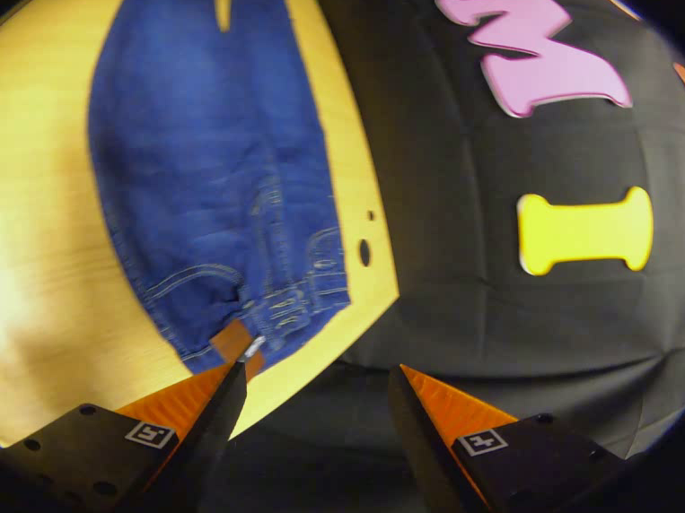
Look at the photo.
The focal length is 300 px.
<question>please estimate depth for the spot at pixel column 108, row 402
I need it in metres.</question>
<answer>0.120m</answer>
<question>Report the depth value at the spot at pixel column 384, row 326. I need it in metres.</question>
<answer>0.666m</answer>
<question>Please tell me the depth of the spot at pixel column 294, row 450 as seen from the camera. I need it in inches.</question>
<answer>19.3in</answer>
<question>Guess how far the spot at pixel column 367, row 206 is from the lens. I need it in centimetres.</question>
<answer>54.4cm</answer>
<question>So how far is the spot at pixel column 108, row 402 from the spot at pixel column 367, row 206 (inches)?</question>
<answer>20.5in</answer>
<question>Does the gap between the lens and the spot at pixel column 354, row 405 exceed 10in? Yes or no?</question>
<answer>yes</answer>
